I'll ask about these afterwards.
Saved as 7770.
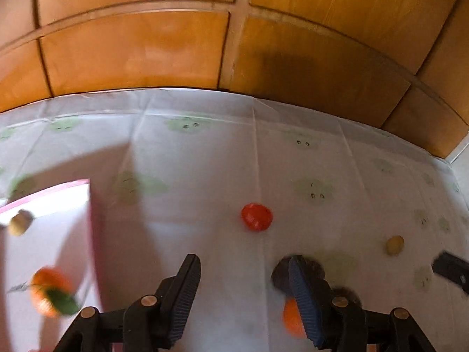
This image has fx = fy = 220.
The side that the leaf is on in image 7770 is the left.
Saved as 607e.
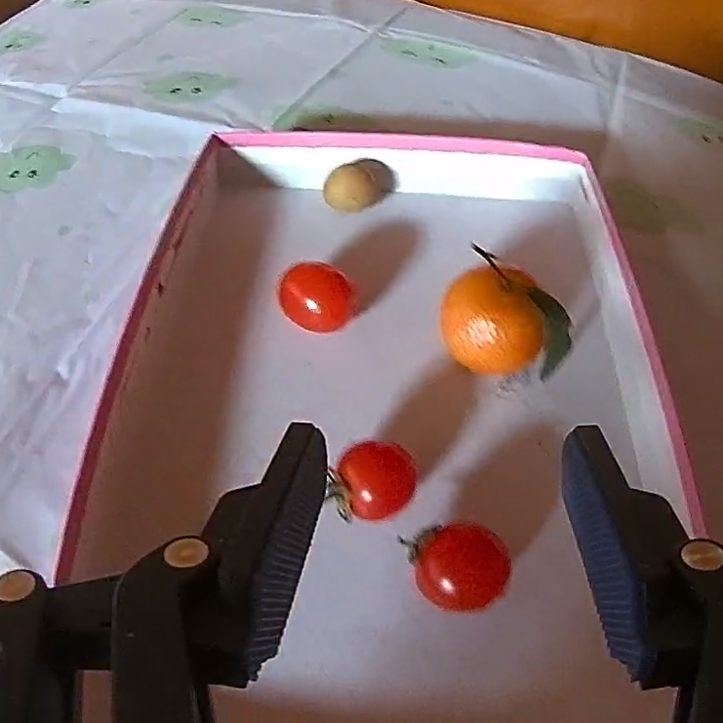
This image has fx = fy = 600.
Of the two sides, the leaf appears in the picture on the right.
